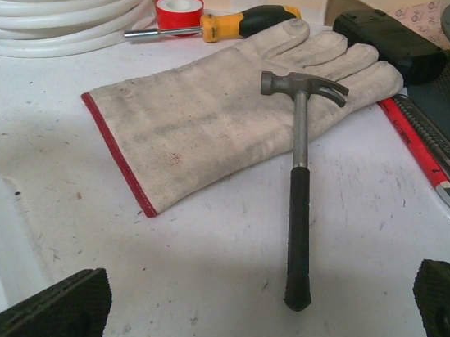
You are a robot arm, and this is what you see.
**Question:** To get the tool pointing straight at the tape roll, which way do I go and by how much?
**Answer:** Go 8.5 cm left and 7.5 cm up.

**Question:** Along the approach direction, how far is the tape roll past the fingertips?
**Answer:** Approximately 30.0 cm.

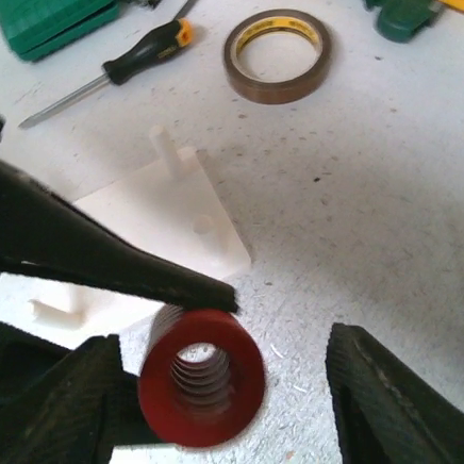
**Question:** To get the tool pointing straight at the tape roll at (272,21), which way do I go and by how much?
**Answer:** Go 4.9 cm right and 5.3 cm up.

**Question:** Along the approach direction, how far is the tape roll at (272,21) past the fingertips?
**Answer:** Approximately 36.4 cm.

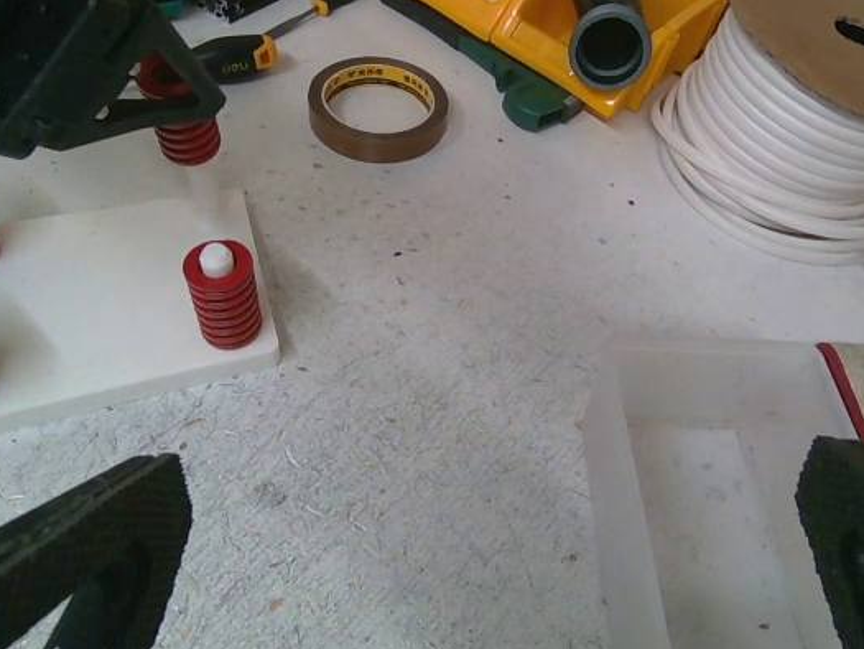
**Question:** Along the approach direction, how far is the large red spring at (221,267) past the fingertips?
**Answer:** Approximately 17.9 cm.

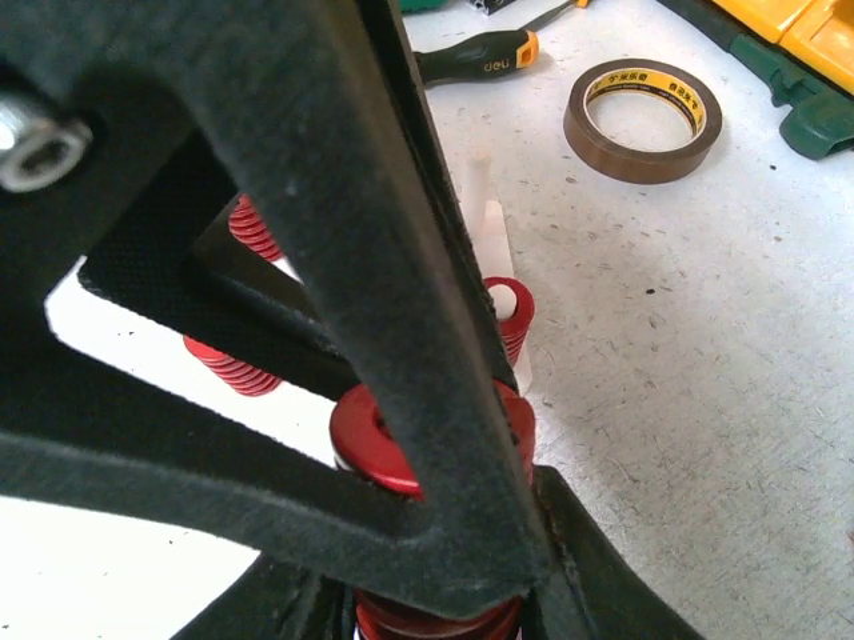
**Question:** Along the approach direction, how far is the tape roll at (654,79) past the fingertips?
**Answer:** Approximately 33.2 cm.

